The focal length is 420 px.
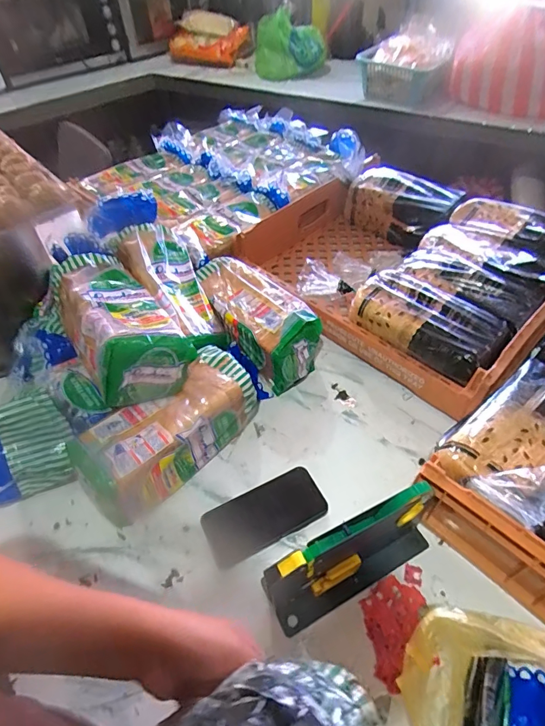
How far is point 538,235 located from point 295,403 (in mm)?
578

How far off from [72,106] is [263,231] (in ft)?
5.866

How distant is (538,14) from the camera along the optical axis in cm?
137.8

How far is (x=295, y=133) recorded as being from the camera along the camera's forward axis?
45.88 inches

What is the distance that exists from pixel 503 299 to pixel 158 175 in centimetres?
85.5

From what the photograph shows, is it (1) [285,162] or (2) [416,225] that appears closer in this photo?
(2) [416,225]

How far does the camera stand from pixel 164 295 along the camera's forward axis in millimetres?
675

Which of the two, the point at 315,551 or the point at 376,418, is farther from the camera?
the point at 376,418

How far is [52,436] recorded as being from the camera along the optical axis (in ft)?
1.948

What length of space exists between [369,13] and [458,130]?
2.922 feet

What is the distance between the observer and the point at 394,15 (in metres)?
2.098

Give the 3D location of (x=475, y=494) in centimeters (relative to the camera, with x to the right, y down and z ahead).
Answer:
(22.9, 14.8, 47.3)

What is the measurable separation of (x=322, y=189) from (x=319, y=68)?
66.32 inches

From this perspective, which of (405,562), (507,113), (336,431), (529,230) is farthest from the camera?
(507,113)

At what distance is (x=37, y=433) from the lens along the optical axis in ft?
1.919

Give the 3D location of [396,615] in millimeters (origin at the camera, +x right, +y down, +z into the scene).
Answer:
(151, 306, 508)

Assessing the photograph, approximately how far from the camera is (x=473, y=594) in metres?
0.511

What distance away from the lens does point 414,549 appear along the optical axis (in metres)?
0.553

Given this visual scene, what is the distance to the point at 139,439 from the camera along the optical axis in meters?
0.554

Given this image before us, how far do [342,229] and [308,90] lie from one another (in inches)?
66.68

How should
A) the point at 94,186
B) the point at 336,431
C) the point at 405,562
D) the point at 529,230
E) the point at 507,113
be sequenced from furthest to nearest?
the point at 507,113 > the point at 94,186 > the point at 529,230 > the point at 336,431 > the point at 405,562

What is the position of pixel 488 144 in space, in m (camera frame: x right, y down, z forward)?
(0.922, -0.931, 1.781)

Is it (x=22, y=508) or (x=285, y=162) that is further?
(x=285, y=162)
